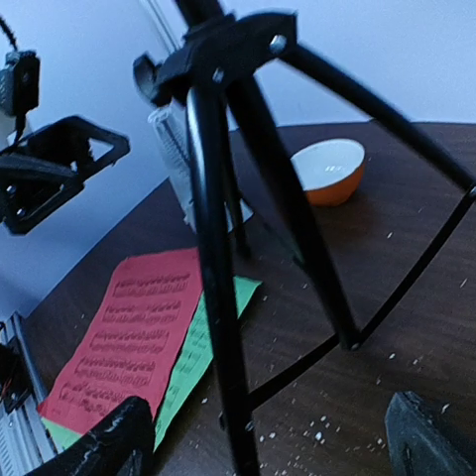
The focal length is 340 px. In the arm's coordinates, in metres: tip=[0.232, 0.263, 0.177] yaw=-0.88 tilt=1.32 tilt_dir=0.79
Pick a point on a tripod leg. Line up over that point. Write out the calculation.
Tripod leg: pixel (205, 118)
Spot straight below the gripper: below the picture
Gap right in the picture: about 0.003 m
Gap up in the picture: about 0.083 m
Picture right, in the arm's axes = (cos(yaw), sin(yaw)) = (cos(-0.88), sin(-0.88)) = (0.637, -0.771)
Picture up, in the arm's axes = (-sin(yaw), cos(yaw)) = (0.771, 0.637)
Move = gap right * picture right + gap up * picture up = 0.003 * (0.637, -0.771) + 0.083 * (0.771, 0.637) = (0.066, 0.051) m
New position = tip + move = (0.232, 0.263) + (0.066, 0.051) = (0.298, 0.314) m
Length of the move = sqrt(0.066^2 + 0.051^2) = 0.083 m
Lined up already (within 0.02 m)? 0.083 >= 0.02, so no
